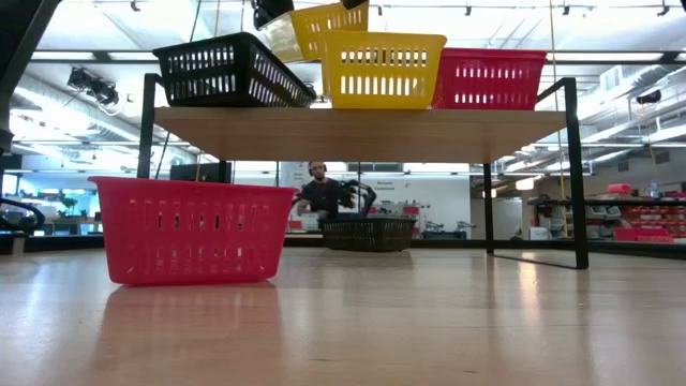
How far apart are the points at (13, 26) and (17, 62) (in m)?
0.040
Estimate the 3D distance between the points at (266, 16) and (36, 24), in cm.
32.1
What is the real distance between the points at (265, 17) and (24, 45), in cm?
34.1
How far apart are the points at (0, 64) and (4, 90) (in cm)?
3.2
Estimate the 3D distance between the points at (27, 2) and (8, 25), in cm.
3.5
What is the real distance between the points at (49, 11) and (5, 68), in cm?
9.6
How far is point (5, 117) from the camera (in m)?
0.400
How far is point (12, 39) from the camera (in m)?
0.398
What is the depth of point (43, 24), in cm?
43.4
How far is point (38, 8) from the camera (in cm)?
41.2
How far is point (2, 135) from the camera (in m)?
0.412
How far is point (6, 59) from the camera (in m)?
0.395
